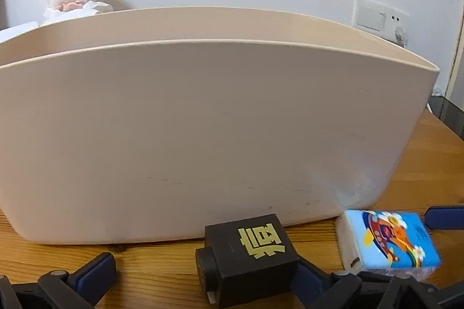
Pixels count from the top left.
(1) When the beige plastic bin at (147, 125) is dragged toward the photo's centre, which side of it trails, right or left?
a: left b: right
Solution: a
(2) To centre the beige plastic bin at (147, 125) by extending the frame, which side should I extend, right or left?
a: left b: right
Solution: a
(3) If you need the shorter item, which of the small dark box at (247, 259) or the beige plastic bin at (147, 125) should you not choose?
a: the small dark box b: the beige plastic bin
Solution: b
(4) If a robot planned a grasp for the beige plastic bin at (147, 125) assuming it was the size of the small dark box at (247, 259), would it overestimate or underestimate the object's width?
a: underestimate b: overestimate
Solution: a
